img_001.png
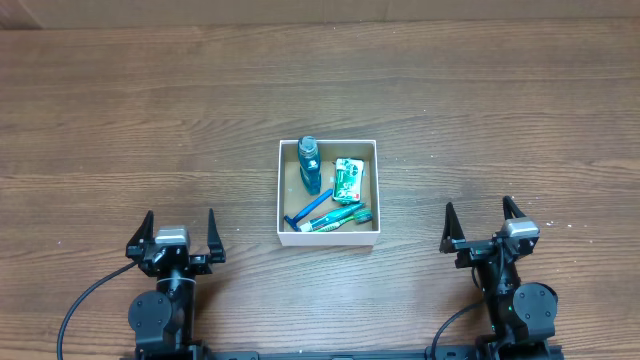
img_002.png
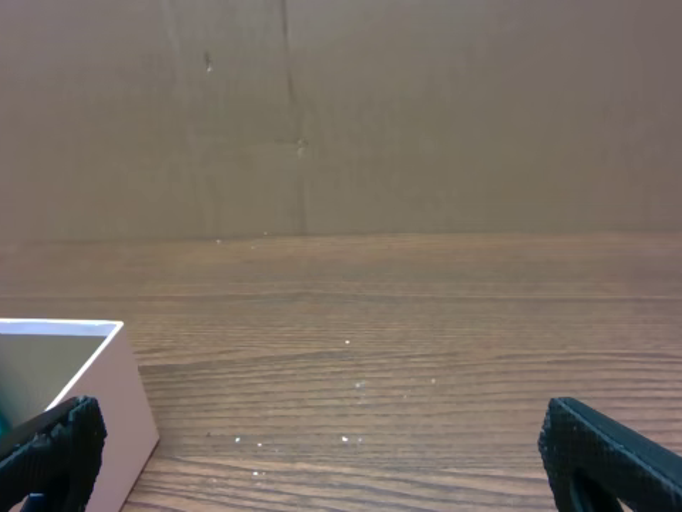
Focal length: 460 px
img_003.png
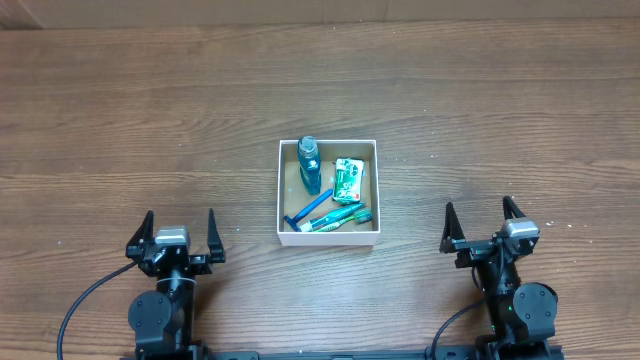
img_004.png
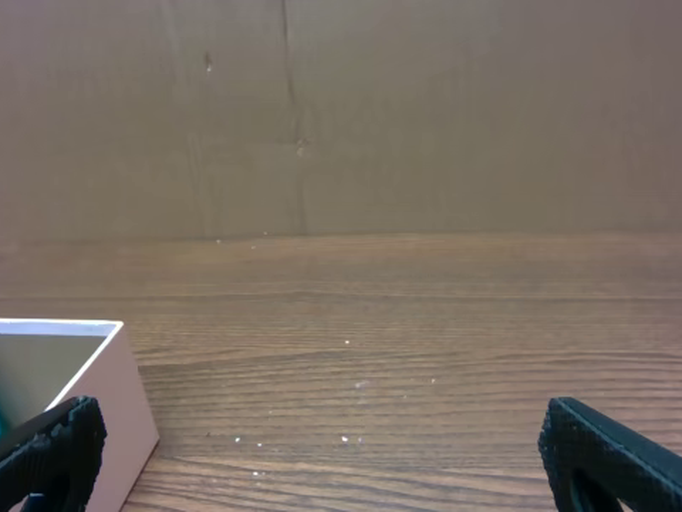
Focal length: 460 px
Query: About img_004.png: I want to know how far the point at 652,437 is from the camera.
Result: approx. 0.313 m
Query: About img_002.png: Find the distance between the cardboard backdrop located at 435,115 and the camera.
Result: approx. 0.554 m
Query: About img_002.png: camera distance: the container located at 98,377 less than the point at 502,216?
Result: yep
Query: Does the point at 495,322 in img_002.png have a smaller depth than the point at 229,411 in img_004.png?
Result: nope
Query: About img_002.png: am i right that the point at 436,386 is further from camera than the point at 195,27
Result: nope
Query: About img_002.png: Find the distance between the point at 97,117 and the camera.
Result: approx. 0.579 m
